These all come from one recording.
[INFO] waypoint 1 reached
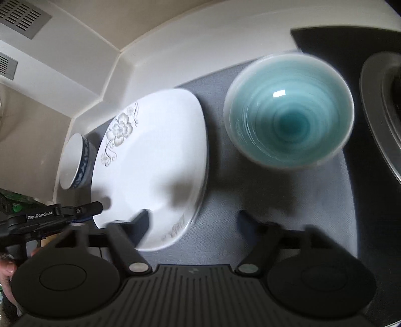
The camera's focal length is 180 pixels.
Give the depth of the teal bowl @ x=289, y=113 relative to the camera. approx. 17.5 cm
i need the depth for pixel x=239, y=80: approx. 17.8 cm
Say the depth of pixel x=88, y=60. approx. 30.4 cm
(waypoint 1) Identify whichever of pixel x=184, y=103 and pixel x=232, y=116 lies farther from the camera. pixel x=184, y=103
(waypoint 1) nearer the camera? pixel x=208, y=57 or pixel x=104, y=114 pixel x=208, y=57
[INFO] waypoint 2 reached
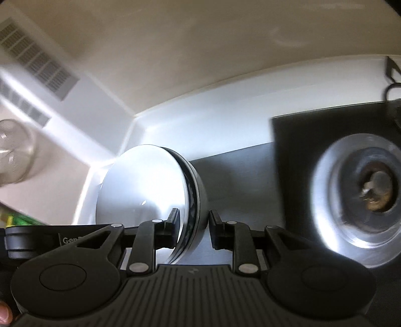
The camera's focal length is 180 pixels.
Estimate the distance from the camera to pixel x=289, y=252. approx. 6.2 cm
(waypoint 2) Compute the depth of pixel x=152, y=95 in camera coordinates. approx. 43.8 cm
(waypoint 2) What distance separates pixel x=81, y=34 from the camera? approx. 27.3 cm
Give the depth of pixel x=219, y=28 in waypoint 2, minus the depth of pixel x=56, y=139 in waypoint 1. -10.9 cm
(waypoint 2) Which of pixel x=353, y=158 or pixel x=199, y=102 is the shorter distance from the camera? pixel x=353, y=158
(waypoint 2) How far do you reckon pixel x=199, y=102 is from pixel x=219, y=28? approx. 18.6 cm
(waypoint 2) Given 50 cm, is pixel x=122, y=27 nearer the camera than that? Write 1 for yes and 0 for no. 1
